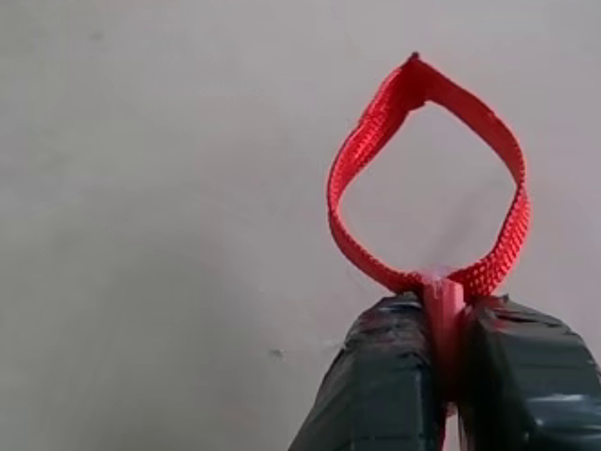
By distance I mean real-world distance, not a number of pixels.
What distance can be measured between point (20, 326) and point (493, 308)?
0.09 meters

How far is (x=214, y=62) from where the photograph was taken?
188 millimetres

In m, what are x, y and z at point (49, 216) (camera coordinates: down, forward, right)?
(-0.002, 0.157, -0.053)

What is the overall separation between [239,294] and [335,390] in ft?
0.22

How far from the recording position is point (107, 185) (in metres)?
0.16

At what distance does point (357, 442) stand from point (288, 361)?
6.4 cm

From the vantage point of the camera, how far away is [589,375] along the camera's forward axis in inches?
2.64

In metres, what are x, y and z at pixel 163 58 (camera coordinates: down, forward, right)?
(-0.043, 0.191, -0.035)

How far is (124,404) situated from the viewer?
12.4 cm

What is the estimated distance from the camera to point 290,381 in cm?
12.2

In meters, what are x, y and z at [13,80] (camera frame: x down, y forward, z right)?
(-0.037, 0.192, -0.073)

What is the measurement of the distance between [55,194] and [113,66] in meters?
0.05

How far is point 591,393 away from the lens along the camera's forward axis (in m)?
0.06

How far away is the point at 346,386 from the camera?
0.07 metres

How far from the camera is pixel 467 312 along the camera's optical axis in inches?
3.47

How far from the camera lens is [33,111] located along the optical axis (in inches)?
7.23
